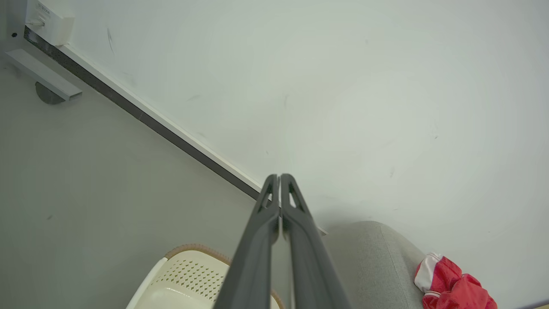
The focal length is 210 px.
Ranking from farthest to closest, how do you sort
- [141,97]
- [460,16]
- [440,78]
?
[141,97], [440,78], [460,16]

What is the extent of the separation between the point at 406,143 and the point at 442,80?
0.626ft

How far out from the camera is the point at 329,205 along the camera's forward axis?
0.804m

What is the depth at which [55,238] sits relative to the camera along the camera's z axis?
36.9 centimetres

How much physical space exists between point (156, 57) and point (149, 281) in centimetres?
54.7

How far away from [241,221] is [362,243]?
383 mm

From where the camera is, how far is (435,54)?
0.493m

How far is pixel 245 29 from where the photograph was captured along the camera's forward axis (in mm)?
502

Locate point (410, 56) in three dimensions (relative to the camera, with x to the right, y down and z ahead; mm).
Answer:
(334, -265, 501)

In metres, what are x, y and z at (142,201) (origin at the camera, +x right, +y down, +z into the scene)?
(-0.339, 0.098, 0.526)

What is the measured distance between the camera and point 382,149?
25.58 inches

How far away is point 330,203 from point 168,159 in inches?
23.16

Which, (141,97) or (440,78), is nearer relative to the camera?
(440,78)

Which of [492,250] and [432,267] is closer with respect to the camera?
[432,267]

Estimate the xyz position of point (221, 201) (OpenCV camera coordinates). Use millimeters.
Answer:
(-179, 126, 700)

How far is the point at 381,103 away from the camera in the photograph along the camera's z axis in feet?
1.875

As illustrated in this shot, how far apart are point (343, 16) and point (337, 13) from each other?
1.6cm

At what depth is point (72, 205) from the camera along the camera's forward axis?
0.418m

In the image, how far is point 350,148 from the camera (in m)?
0.659

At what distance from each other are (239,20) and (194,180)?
475 mm

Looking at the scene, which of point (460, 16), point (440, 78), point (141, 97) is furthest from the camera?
point (141, 97)

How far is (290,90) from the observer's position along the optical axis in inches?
22.65
